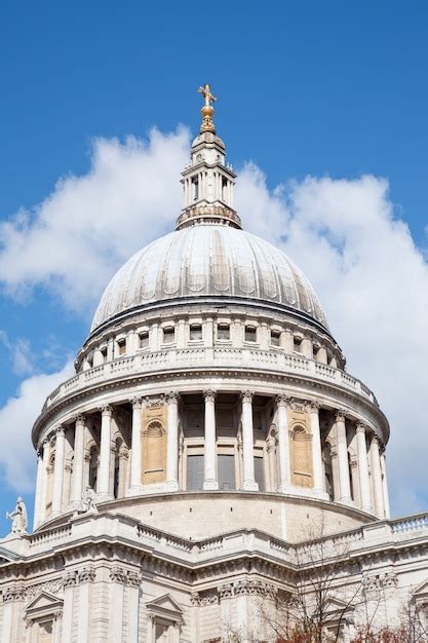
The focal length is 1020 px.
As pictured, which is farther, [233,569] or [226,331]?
[226,331]

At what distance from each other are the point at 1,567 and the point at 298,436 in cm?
1946

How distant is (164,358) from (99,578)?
18789mm

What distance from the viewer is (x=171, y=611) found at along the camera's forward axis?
44.7m

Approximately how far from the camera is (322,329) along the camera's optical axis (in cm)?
6812

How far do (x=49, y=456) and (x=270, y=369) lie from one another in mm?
15340

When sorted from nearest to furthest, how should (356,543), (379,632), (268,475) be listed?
1. (379,632)
2. (356,543)
3. (268,475)

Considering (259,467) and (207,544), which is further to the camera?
(259,467)

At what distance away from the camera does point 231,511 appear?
174 feet

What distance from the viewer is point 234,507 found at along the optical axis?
2089 inches

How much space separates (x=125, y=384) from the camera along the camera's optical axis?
5878cm

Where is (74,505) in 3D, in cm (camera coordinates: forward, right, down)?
(5728, -787, 1039)

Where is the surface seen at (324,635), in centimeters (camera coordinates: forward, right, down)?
(4203, 459, 1298)

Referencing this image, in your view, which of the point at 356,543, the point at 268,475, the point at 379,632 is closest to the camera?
the point at 379,632

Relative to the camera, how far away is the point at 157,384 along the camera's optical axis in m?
58.1

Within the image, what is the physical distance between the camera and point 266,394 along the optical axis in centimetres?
5812

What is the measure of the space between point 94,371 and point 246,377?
9.44 m

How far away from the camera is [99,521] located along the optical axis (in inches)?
1709

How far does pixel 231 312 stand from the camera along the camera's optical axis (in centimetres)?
6319

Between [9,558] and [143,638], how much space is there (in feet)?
24.8

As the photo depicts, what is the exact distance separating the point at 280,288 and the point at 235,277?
11.2ft

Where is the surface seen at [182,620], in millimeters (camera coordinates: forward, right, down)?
(45188, -1416, 13311)

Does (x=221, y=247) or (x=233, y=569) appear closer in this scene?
(x=233, y=569)
